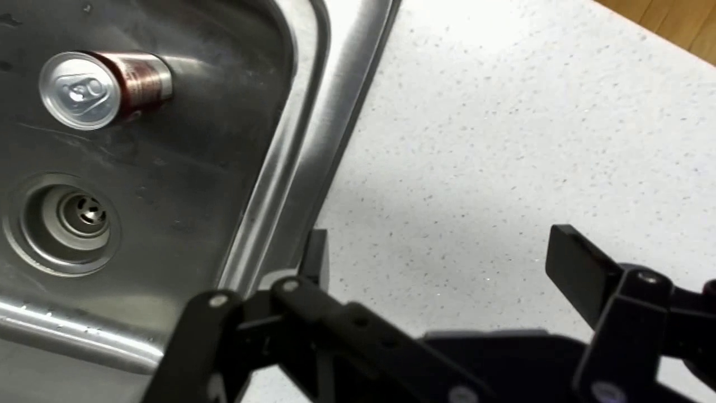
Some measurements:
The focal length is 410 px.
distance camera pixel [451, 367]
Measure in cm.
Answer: 7.5 cm
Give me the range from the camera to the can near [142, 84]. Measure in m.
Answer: 0.326 m
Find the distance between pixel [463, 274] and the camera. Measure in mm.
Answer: 334 mm
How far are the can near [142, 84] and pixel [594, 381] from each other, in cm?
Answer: 35.5 cm
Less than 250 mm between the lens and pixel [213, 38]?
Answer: no
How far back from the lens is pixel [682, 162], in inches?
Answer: 12.5 in
